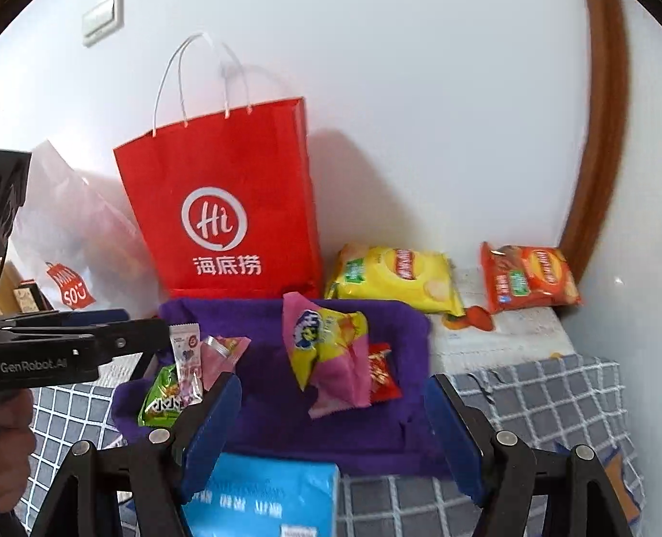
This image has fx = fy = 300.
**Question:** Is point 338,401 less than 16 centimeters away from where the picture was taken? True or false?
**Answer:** False.

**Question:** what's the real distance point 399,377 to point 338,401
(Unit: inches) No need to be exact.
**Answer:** 3 inches.

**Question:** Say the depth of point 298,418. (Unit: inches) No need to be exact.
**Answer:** 11 inches.

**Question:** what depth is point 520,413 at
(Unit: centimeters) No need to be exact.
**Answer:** 25 centimeters.

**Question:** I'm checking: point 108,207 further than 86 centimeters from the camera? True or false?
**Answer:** False.

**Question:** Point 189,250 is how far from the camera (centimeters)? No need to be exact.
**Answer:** 35 centimeters.

